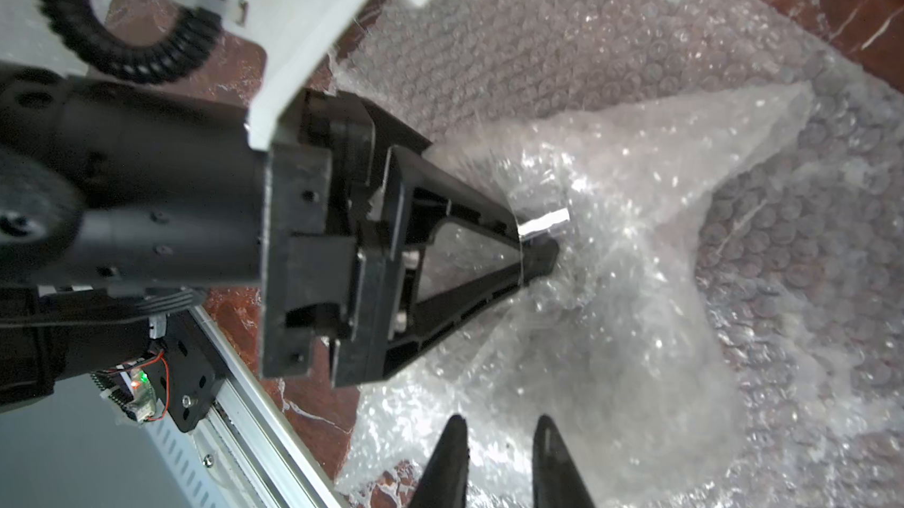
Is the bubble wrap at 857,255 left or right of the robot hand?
Right.
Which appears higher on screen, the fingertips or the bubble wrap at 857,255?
The bubble wrap at 857,255.
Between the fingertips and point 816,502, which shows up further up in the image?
The fingertips.
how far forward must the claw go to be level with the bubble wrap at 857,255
73 mm.
